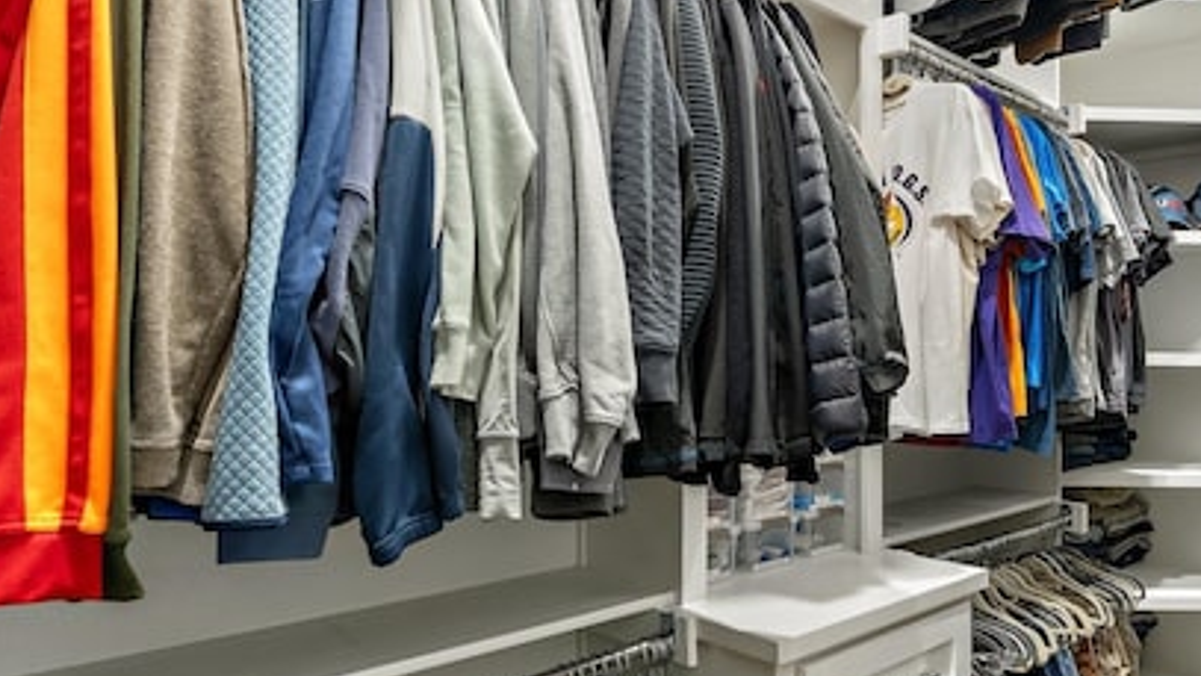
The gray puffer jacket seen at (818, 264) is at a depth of 1.51 m.
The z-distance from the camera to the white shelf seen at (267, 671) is 1.28 m.
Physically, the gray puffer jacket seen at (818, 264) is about 0.57 m in length.
